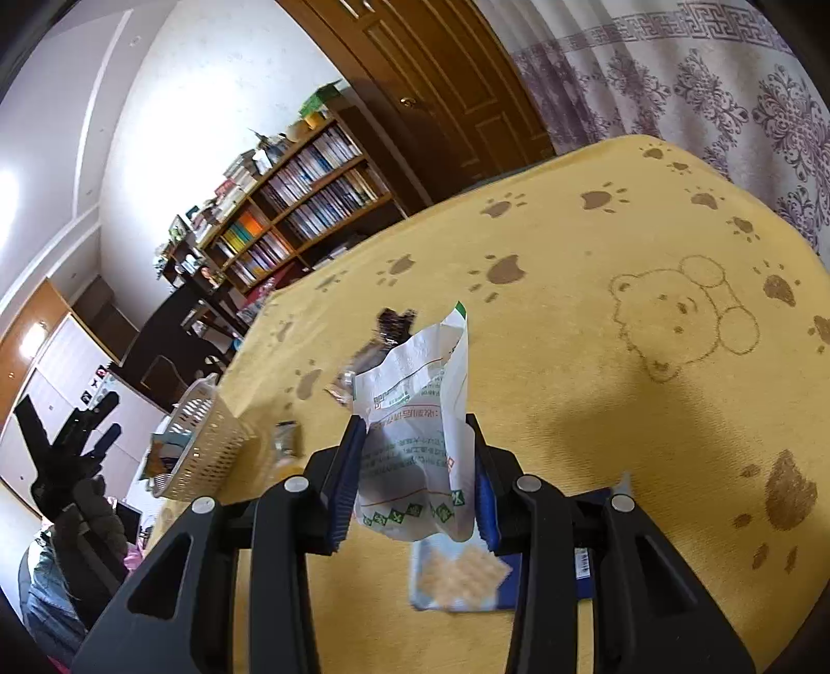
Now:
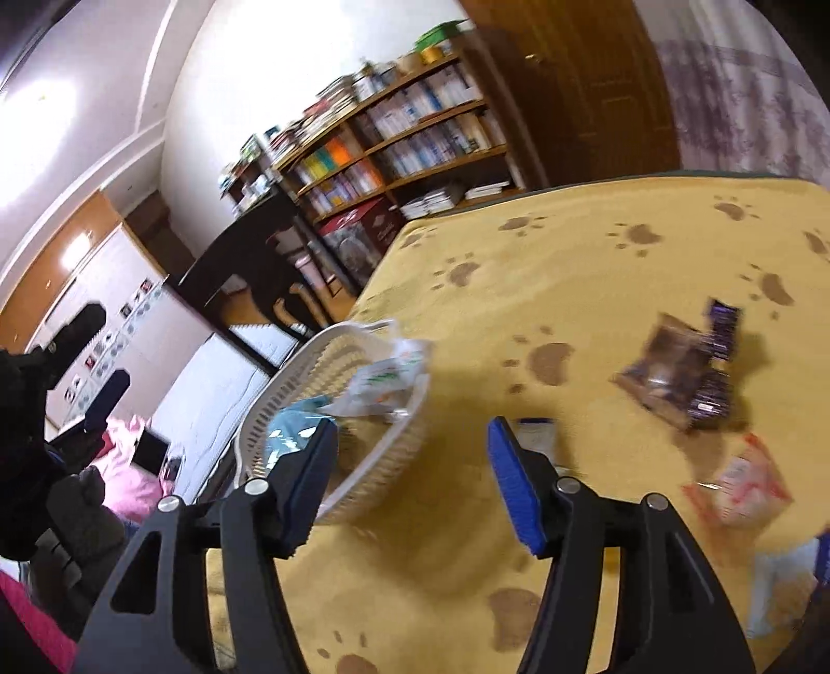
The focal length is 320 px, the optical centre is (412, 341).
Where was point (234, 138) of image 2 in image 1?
[161, 220]
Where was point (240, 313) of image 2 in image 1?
hidden
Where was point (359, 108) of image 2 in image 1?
[261, 181]
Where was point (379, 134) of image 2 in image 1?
[282, 202]
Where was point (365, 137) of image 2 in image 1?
[271, 207]
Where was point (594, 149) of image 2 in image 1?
[477, 174]
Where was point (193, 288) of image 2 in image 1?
[131, 371]
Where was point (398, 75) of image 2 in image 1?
[289, 145]
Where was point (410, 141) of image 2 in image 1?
[309, 204]
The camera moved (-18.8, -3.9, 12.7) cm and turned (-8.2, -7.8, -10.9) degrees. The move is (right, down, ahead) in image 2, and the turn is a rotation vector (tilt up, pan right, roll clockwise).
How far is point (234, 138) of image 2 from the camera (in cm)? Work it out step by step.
Match in image 1: (161, 220)
Lens distortion: too large to triangulate
Estimated depth: about 217.3 cm
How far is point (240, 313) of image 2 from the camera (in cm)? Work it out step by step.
Match in image 1: hidden, so can't triangulate
Estimated depth: about 372.7 cm
